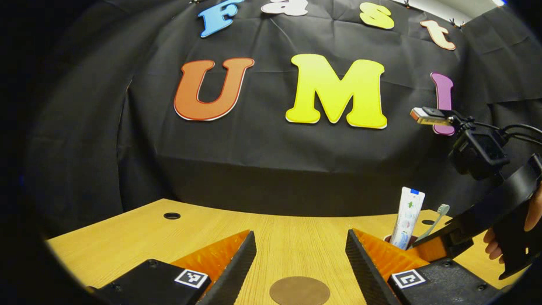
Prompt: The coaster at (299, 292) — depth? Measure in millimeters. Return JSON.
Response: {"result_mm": 200}

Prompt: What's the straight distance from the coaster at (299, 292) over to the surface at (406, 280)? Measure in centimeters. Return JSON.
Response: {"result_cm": 22.8}

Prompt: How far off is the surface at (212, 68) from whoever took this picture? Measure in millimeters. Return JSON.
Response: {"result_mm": 594}

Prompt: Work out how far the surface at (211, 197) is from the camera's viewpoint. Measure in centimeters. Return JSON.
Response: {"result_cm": 57.8}

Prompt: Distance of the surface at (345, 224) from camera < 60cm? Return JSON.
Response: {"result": true}

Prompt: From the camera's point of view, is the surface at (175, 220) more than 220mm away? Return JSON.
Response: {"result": true}

